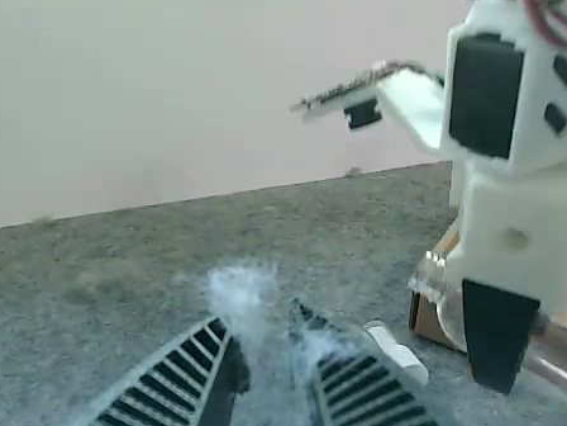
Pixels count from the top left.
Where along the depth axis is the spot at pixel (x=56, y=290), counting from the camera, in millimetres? It's about 372 millimetres away.
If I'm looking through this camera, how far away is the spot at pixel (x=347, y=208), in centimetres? Roughly 46.9 centimetres.
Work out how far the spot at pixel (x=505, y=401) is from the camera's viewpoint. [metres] Around 0.287 metres.
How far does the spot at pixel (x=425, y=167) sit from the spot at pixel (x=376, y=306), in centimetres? About 21.8 centimetres.
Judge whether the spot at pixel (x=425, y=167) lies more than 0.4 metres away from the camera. yes
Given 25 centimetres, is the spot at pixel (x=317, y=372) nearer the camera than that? yes
